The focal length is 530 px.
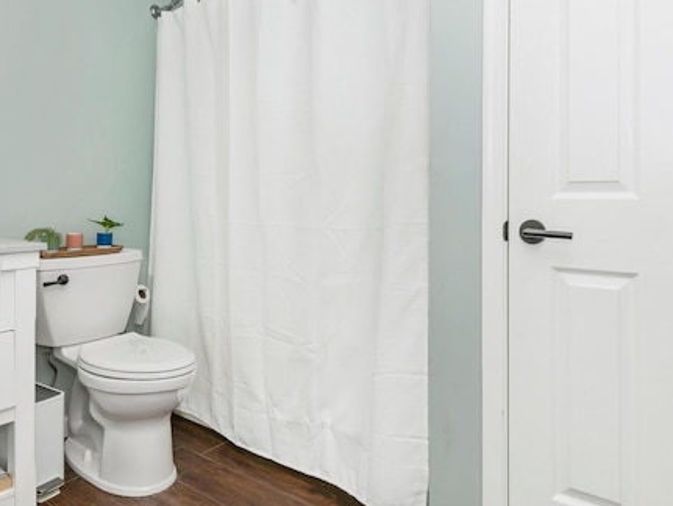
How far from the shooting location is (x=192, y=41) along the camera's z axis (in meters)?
2.22

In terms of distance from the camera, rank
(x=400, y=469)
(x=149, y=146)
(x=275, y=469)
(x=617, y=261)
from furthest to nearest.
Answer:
(x=149, y=146), (x=275, y=469), (x=400, y=469), (x=617, y=261)

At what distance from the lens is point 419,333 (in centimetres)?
164

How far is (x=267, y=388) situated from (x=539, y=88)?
136 cm

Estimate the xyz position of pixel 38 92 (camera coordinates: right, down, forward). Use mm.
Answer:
(-1170, -628, 1964)

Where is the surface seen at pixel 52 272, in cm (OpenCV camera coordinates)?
(-101, 7, 181)

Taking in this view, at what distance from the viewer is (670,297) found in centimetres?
126

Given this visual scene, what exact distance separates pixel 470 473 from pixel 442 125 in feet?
3.20

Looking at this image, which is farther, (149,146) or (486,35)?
(149,146)

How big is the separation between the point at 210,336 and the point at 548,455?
4.41 ft

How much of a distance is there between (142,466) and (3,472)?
1.38 ft

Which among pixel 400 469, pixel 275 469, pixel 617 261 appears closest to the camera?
pixel 617 261

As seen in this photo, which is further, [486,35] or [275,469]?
[275,469]

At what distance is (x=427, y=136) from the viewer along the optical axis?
1.61 meters

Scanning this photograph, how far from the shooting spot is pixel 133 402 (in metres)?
1.69

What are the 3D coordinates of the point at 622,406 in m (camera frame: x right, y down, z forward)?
(0.68, 0.36, 1.33)

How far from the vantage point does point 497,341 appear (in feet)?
4.79

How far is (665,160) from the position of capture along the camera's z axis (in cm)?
125

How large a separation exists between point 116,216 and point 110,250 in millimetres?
326

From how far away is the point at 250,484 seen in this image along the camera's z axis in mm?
1873

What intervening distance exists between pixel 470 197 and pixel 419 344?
0.47 m

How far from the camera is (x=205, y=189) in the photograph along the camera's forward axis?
219cm

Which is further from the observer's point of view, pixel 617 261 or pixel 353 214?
pixel 353 214
